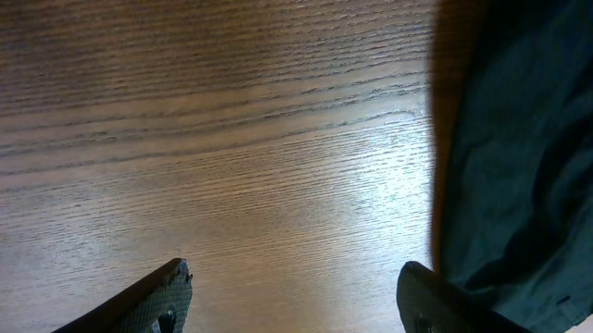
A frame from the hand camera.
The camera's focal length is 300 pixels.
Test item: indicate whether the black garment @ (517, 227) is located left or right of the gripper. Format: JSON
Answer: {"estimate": "right"}
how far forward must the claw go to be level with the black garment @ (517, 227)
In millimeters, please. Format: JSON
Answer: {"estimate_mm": 68}
